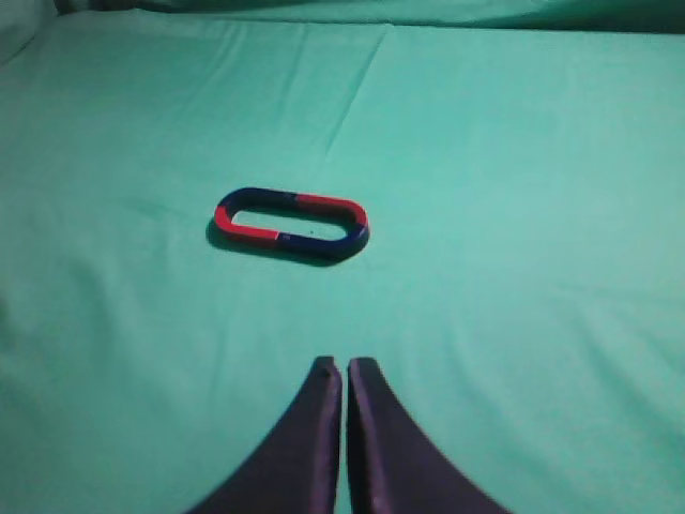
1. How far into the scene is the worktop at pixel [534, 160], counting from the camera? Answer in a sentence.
The distance between the camera and the worktop at pixel [534, 160] comes out to 53.9 centimetres.
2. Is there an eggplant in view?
no
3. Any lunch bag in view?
no
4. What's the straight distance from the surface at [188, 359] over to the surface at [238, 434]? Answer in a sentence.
From the surface at [188, 359] to the surface at [238, 434] it is 8.7 centimetres.
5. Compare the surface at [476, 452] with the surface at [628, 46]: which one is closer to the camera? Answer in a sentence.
Of the surface at [476, 452] and the surface at [628, 46], the lower depth value goes to the surface at [476, 452].
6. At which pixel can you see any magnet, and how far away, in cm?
[292, 225], 53.6 centimetres
